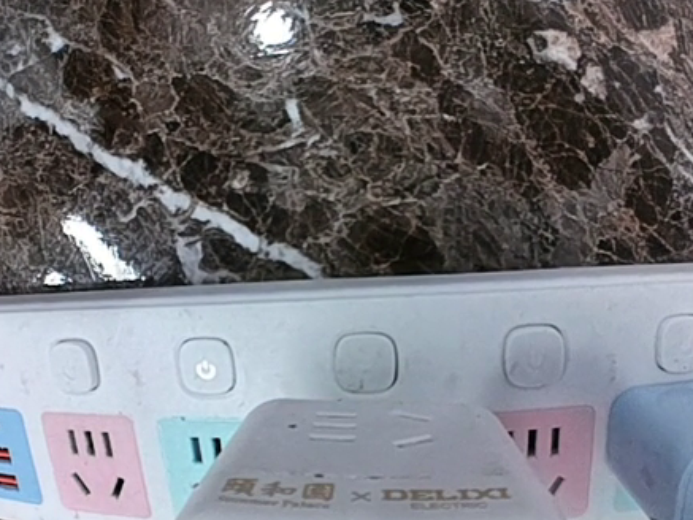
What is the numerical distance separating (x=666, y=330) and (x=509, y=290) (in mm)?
44

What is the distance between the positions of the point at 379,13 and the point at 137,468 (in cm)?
15.2

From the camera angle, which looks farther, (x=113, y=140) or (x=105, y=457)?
(x=113, y=140)

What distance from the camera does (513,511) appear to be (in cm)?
6.3

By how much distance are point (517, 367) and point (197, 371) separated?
0.08 metres

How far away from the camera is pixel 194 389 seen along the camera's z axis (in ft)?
0.45

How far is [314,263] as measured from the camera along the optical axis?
16.2 centimetres

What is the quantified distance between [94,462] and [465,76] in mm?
159

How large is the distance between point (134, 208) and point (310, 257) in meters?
0.06

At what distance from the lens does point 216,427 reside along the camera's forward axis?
0.14 m

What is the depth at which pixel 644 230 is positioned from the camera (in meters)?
0.15

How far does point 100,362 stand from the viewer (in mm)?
140

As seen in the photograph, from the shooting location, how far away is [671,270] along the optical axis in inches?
4.95

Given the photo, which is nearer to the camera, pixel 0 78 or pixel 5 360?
pixel 5 360

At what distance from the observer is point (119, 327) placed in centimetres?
13.8

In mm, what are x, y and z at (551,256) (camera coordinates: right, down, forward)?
(61, -2, 154)

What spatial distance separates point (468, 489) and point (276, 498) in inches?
1.04

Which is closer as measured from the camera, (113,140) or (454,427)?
(454,427)

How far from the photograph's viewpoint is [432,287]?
13.0 cm

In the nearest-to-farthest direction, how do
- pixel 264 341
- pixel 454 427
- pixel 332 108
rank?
pixel 454 427, pixel 264 341, pixel 332 108

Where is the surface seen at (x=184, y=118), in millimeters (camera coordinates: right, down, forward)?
(-51, -45, 162)

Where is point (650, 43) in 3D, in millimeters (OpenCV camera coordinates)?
(95, -70, 145)

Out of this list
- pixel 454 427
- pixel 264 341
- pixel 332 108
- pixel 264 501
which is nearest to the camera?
pixel 264 501
